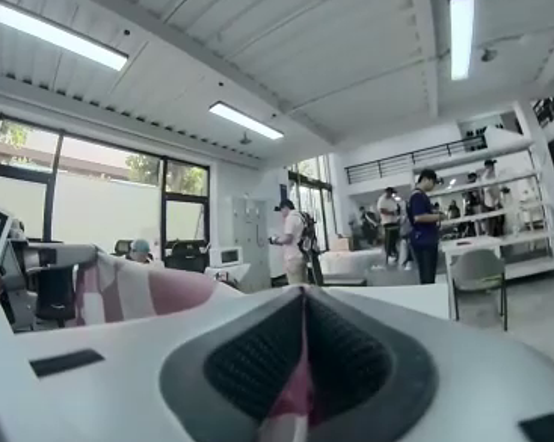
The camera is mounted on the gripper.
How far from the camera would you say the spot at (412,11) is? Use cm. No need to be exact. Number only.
125
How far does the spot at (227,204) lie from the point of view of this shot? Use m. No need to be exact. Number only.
4.11
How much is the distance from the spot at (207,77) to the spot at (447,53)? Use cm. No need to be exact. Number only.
284
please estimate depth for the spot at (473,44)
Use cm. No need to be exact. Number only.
145
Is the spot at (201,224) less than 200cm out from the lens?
No
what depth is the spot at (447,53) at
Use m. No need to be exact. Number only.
1.69
